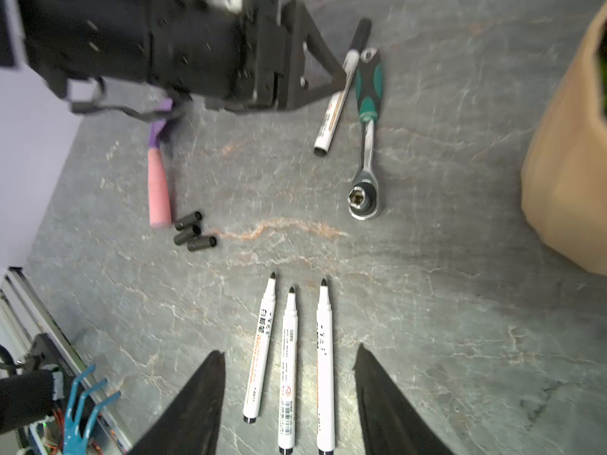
| pixel 110,315 depth from viewpoint | 34.6 cm. |
| straight-line distance pixel 260,231 to pixel 140,220 | 20.9 cm. |
| closest to lens, pixel 296,75 or pixel 260,231 | Pixel 296,75. |
| pixel 380,120 depth | 24.4 cm. |
| pixel 563,306-pixel 140,220 closer to camera | Pixel 563,306. |
